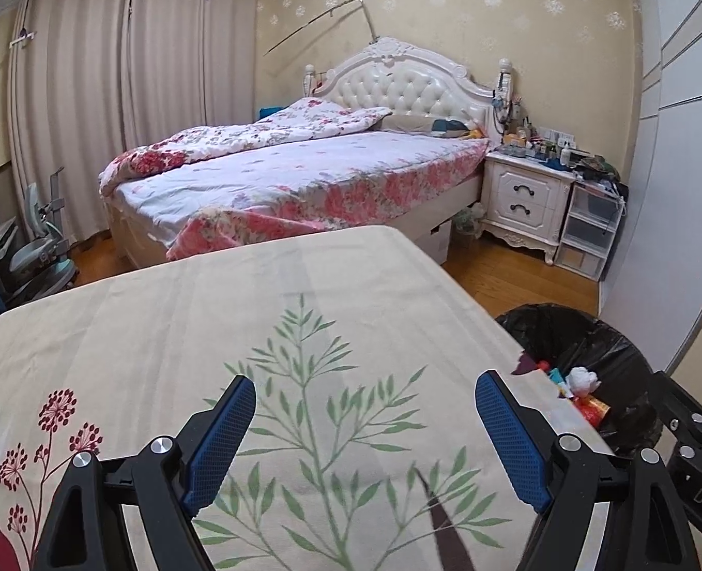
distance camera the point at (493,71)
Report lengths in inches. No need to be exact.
The camera is 65 inches from the point at (493,71).
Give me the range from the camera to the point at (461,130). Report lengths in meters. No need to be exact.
It's 1.79 meters away.
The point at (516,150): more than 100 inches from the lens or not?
no
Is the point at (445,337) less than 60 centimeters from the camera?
yes
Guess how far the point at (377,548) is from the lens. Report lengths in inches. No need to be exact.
Depth: 5 inches.
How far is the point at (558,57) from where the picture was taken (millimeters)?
1306 millimeters.
